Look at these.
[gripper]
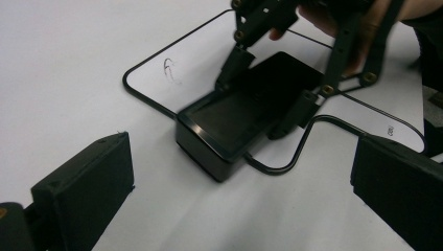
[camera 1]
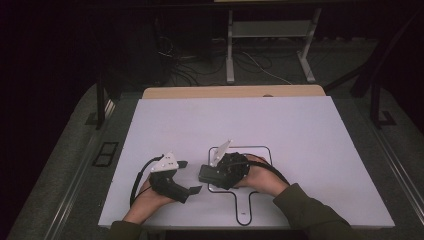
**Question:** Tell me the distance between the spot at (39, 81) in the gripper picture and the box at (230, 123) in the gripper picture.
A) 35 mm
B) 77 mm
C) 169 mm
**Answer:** C) 169 mm

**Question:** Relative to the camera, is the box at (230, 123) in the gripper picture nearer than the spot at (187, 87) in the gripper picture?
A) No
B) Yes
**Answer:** B) Yes

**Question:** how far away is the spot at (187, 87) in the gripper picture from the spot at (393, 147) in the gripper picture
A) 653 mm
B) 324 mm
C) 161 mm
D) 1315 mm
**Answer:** C) 161 mm

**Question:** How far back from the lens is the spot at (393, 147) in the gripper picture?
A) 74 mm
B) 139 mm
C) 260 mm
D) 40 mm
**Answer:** A) 74 mm

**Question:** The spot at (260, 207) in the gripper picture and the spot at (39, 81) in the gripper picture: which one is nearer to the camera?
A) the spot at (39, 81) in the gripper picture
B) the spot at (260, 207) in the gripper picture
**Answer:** B) the spot at (260, 207) in the gripper picture

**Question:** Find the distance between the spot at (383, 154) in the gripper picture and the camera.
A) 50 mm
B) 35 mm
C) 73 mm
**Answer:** C) 73 mm

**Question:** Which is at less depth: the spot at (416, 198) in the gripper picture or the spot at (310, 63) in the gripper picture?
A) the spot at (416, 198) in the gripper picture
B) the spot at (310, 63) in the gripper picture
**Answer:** A) the spot at (416, 198) in the gripper picture

